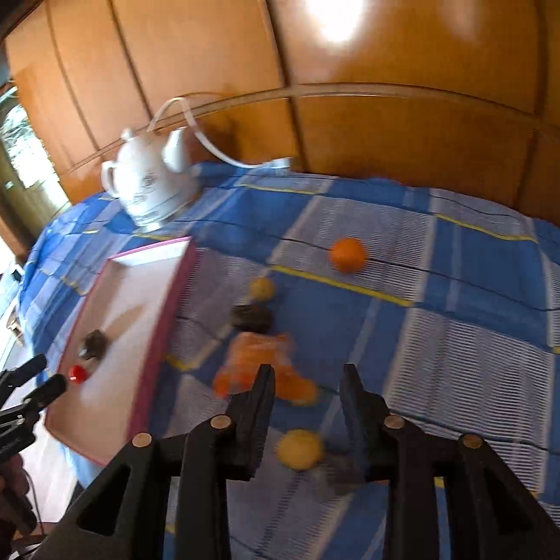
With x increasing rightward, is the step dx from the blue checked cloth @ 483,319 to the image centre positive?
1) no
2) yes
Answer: 1
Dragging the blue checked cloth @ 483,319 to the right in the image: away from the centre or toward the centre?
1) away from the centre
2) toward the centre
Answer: 1
